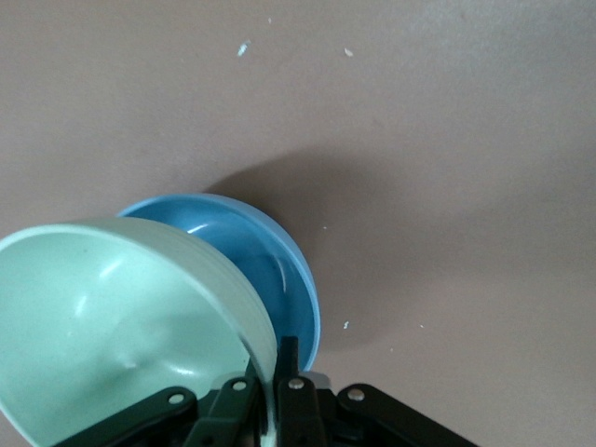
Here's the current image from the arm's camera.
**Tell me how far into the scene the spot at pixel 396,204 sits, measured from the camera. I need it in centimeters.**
20.7 cm

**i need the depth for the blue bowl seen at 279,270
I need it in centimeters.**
22.0 cm

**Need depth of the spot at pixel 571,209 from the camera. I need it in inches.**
7.5 in

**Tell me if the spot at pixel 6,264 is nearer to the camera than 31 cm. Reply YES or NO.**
YES

